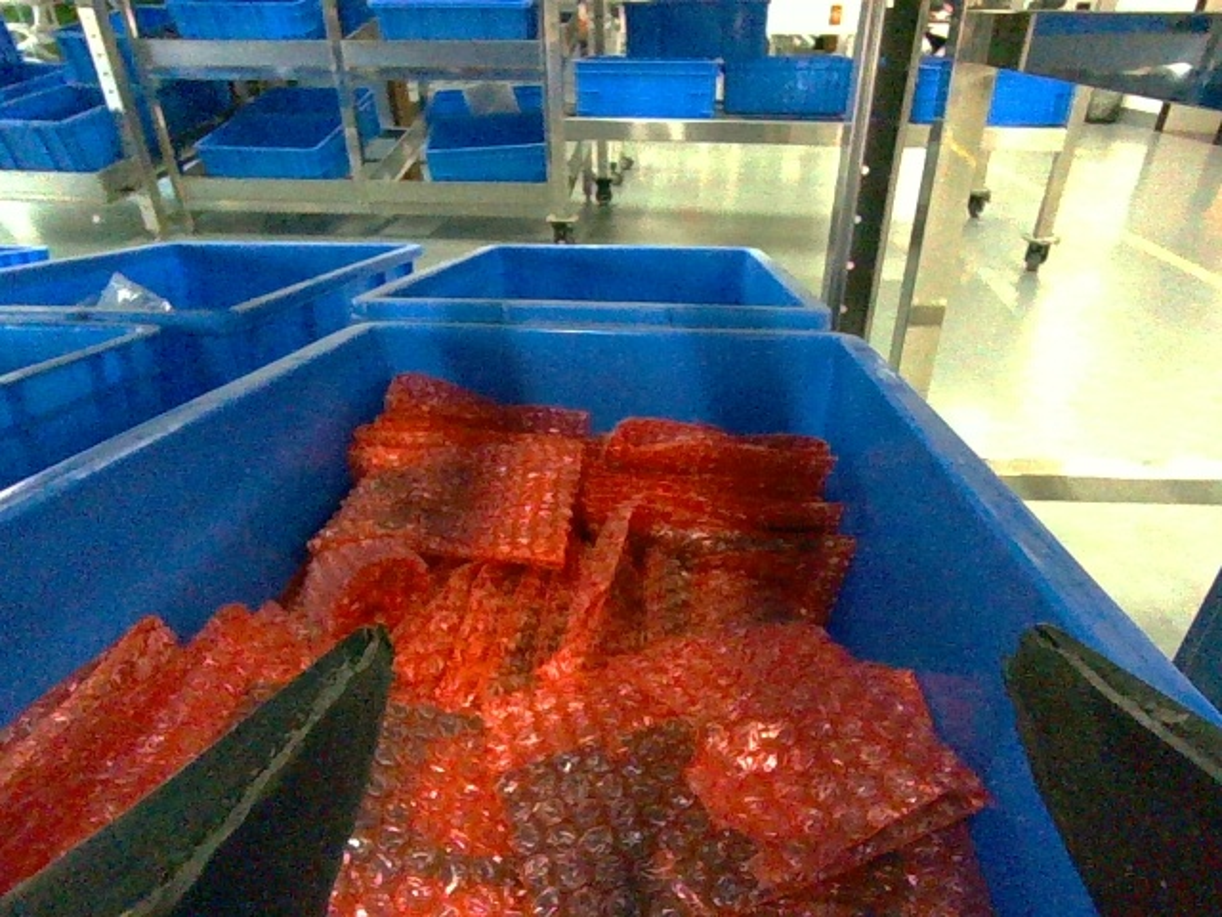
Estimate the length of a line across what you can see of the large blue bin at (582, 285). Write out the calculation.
Real span ≈ 34.8 cm
Edge pixels: (396, 282), (803, 289)
Apparent span = √((803 - 396)² + (289 - 282)²) = 407 px
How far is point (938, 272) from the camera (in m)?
0.754
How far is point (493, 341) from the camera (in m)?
0.529
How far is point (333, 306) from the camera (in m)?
0.746
